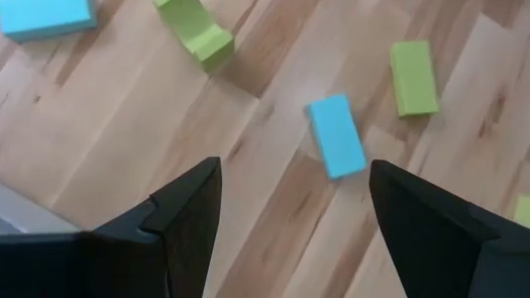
Q: What's the distance between the lime green block located at [414, 85] and the small cyan-blue bar block located at [329, 111] in centimetres? Just the number.
A: 7.6
Q: Measure the width of the small cyan-blue bar block located at [329, 111] from the image. Measure in centimetres. Just the number.
A: 3.2
Q: For my lab report, what is the width of the lime green block located at [414, 85] in centimetres? Just the number.
A: 3.3
Q: how long is the lime green block located at [414, 85]
Measure in centimetres. Just the number.
A: 6.1
Q: what is distance of the small cyan-blue bar block located at [329, 111] to the camera
Measure in centimetres. Just the number.
A: 25.4
